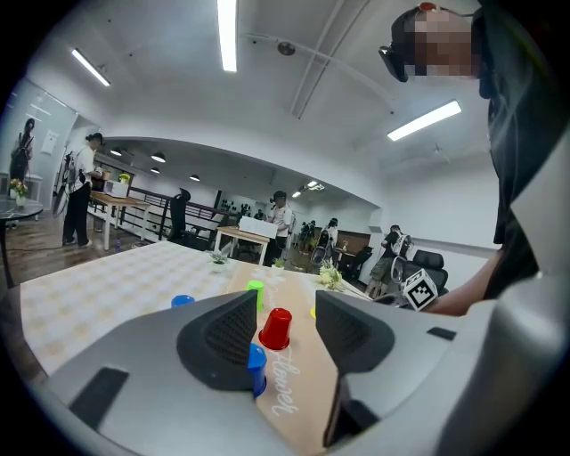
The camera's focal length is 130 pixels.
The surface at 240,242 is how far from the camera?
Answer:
3316 millimetres.
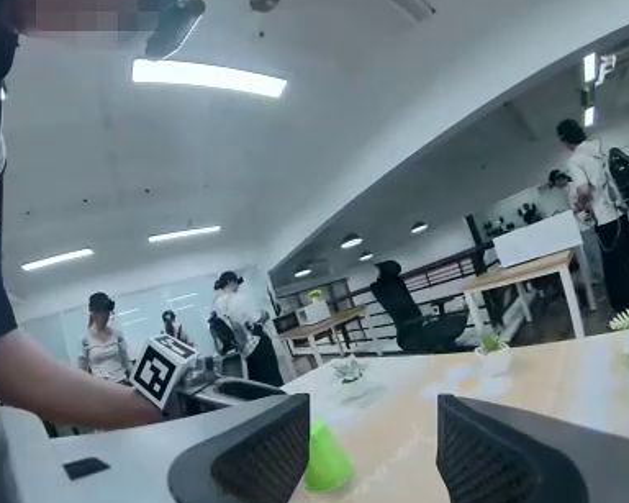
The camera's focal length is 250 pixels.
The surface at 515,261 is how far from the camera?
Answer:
1430 millimetres.
